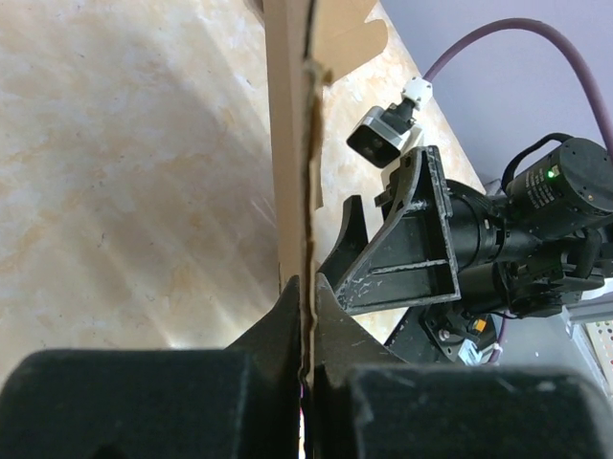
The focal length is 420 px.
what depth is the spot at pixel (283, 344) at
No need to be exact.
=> 0.09 m.
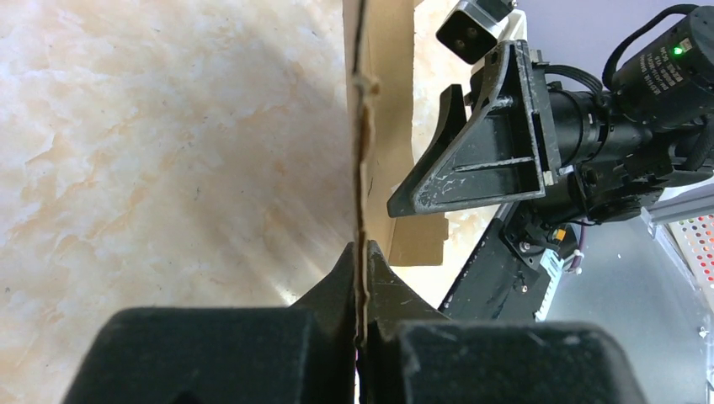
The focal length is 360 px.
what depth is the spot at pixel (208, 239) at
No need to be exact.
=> 0.27 m.
